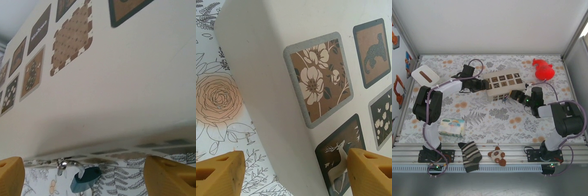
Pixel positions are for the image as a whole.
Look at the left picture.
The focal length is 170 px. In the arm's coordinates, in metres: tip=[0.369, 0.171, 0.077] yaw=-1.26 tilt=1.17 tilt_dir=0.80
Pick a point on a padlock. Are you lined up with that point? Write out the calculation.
Padlock: pixel (87, 178)
Going straight down, the gripper lands at: (84, 164)
Offset right in the picture ≈ -0.047 m
Offset up in the picture ≈ -0.003 m
Picture right, in the arm's axes = (cos(yaw), sin(yaw)) = (cos(-1.26), sin(-1.26)) = (0.306, -0.952)
Picture up, in the arm's axes = (-sin(yaw), cos(yaw)) = (0.952, 0.306)
Move = offset right × picture right + offset up × picture up = -0.047 × (0.306, -0.952) + (-0.003) × (0.952, 0.306) = (-0.017, 0.044) m
Target = tip + move = (0.369, 0.171) + (-0.017, 0.044) = (0.352, 0.215) m
Distance to move = √((-0.017)² + 0.044²) = 0.047 m
Lined up (within 0.02 m)? 0.047 ≥ 0.02, so no
